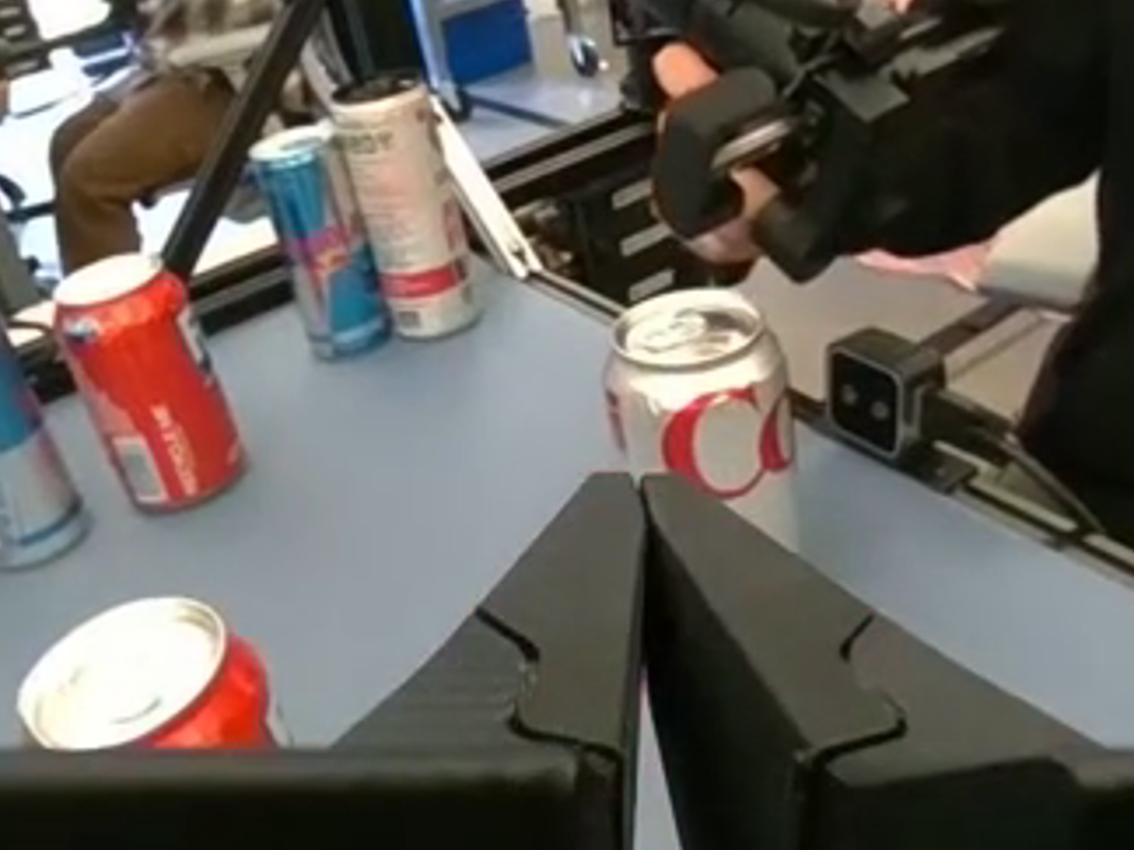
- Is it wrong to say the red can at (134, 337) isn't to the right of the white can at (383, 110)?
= no
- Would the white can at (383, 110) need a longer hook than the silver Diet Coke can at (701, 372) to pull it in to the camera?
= yes
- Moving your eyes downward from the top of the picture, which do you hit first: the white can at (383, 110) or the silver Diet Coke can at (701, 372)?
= the white can
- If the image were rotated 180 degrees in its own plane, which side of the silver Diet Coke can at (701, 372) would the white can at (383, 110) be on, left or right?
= right
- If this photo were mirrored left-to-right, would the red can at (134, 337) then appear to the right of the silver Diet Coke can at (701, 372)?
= yes
